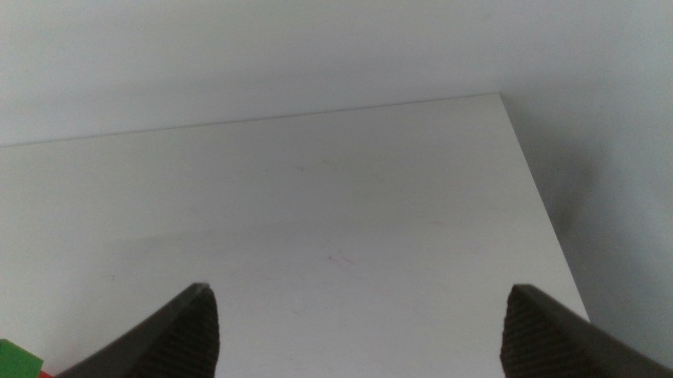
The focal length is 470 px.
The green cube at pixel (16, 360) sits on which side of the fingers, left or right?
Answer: Left.
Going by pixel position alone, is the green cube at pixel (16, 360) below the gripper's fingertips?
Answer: Yes.
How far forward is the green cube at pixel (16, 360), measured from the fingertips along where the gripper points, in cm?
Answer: About 18.4 centimeters.
